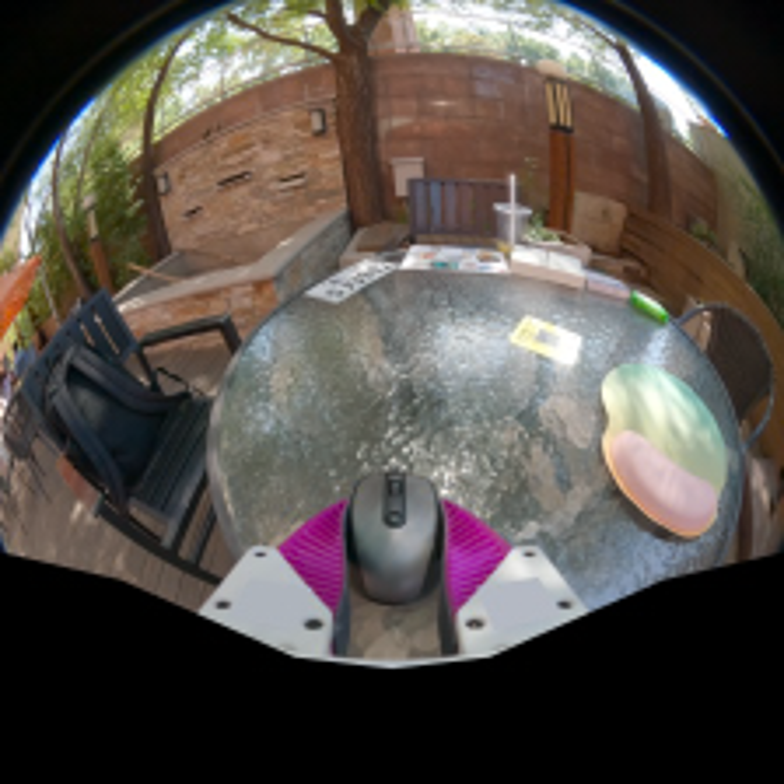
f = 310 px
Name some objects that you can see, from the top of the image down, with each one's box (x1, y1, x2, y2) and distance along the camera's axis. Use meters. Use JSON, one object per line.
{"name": "clear plastic cup", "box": [494, 203, 532, 256], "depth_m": 0.555}
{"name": "black and white paper", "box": [304, 259, 399, 304], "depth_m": 0.519}
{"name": "yellow card", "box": [511, 315, 581, 364], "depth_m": 0.354}

